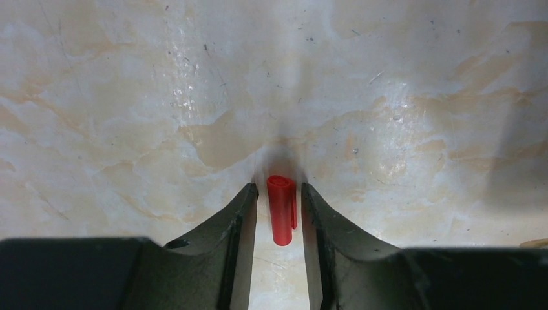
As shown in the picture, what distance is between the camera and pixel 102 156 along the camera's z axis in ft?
0.491

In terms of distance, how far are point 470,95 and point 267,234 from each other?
0.416 feet

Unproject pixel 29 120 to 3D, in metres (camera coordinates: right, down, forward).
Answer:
(-0.128, -0.018, 0.142)

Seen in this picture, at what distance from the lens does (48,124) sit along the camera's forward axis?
14.2cm

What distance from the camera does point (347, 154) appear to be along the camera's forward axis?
141 mm

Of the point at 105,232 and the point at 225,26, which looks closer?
the point at 225,26

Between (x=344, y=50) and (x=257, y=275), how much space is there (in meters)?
0.148

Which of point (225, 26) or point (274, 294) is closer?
point (225, 26)

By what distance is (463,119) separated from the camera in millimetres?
129

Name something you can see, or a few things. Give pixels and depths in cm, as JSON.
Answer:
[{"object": "red cap", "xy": [282, 214], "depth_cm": 15.0}]

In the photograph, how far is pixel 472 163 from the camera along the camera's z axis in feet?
0.456

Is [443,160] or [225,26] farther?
[443,160]

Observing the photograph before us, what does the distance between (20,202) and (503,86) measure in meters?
0.267

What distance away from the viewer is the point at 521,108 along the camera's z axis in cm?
12.5

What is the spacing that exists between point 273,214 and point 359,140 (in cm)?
6.0

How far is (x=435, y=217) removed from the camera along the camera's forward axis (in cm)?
15.5

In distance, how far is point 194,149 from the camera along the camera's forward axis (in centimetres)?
14.5

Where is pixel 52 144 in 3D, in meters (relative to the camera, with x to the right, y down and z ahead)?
(-0.122, -0.006, 0.148)
